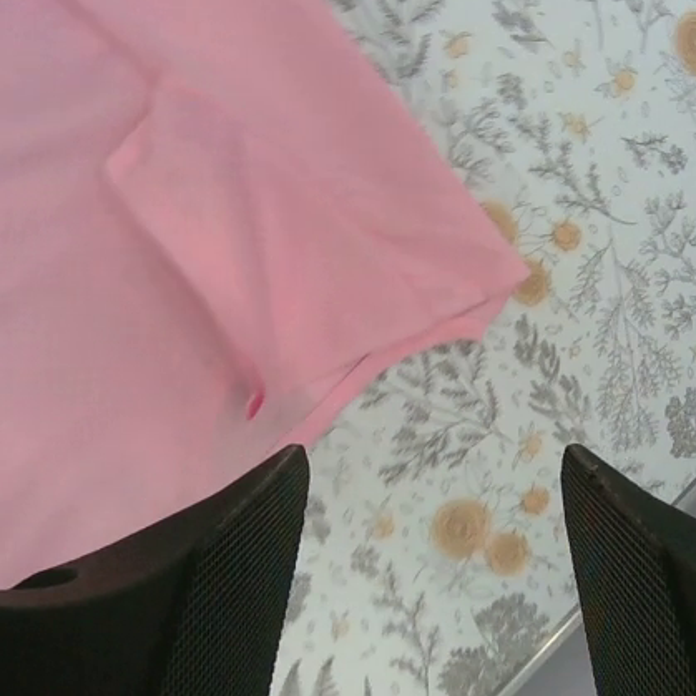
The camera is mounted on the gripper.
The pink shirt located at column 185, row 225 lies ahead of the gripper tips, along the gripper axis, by seven inches.
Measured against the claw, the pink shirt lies left.
